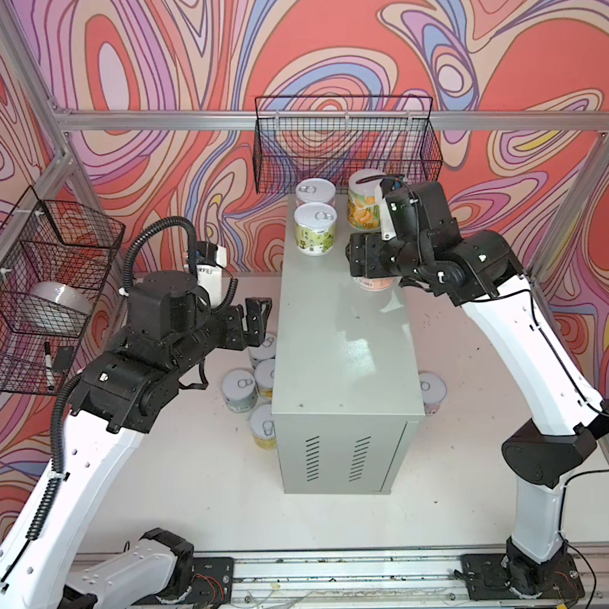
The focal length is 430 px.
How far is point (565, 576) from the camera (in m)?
0.748
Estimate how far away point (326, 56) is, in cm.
85.8
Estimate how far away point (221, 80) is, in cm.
88.5
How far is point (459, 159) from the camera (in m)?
1.027
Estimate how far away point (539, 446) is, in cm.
49.4
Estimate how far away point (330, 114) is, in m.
0.913
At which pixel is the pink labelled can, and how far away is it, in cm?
(314, 189), 80.7 cm
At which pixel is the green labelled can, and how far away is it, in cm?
(315, 221), 75.2 cm
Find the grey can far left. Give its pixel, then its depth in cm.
(259, 352), 58.6 cm
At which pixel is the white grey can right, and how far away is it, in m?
(433, 388), 0.946 m
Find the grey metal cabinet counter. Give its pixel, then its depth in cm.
(348, 402), 58.8 cm
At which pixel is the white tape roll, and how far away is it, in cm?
(70, 298), 74.4 cm
